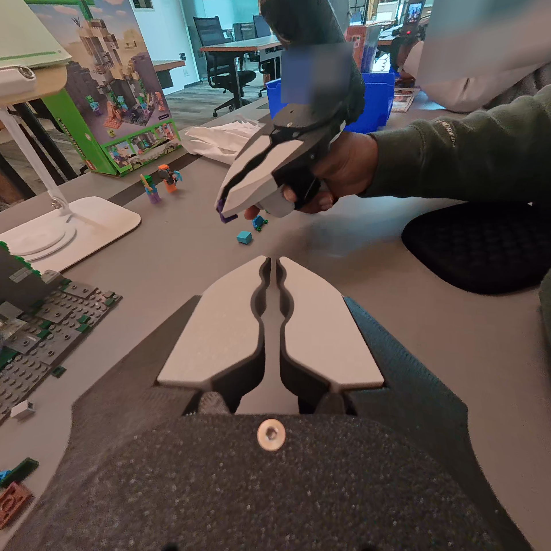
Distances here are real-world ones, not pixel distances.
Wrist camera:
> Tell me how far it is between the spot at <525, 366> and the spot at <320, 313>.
roughly 211 millimeters
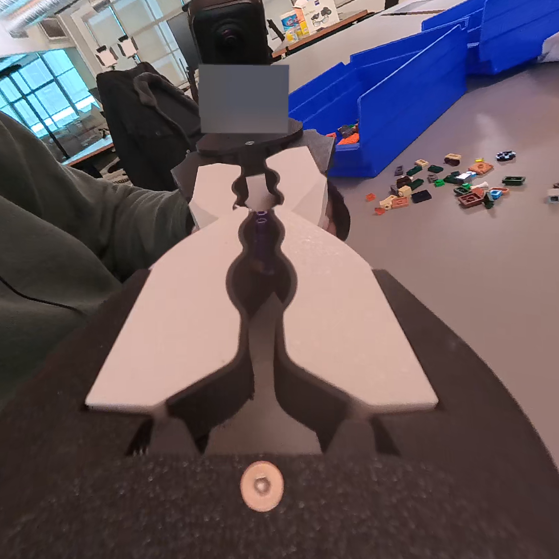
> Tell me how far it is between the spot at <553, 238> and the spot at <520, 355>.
roughly 108 millimeters
